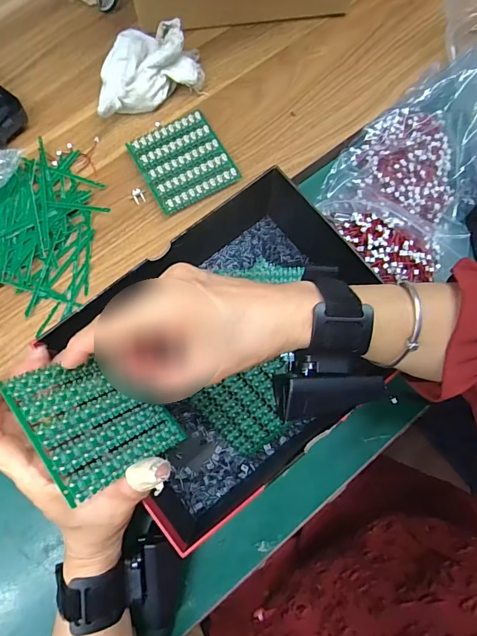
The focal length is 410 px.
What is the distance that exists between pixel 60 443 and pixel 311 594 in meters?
0.21

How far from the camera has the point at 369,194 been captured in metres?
0.41

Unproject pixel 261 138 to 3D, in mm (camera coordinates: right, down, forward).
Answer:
(23, -182, 418)

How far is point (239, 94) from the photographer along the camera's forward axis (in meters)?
0.43

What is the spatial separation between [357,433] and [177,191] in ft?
0.93

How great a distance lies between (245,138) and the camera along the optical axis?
417 millimetres

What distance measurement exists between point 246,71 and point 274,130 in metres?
0.08

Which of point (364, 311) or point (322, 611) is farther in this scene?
point (322, 611)

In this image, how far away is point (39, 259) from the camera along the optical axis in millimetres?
376

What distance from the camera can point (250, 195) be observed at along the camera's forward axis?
39.9 cm

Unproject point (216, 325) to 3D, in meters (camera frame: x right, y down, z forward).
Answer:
(-0.012, 0.004, 0.230)

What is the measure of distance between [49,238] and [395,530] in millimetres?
377

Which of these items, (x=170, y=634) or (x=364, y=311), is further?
(x=170, y=634)

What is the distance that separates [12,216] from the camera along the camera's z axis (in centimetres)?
38.5

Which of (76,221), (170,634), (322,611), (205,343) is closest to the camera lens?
(205,343)

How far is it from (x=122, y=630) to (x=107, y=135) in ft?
1.42

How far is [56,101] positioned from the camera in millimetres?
427

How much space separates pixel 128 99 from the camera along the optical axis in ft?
1.31

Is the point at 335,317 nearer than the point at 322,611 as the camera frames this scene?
Yes

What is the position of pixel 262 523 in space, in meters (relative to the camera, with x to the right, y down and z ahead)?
(0.021, 0.180, 0.360)

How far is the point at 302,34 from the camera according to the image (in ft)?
1.47

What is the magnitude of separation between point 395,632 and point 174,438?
0.16m

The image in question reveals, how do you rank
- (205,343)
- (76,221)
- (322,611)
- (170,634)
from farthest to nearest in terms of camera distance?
(76,221) → (170,634) → (322,611) → (205,343)
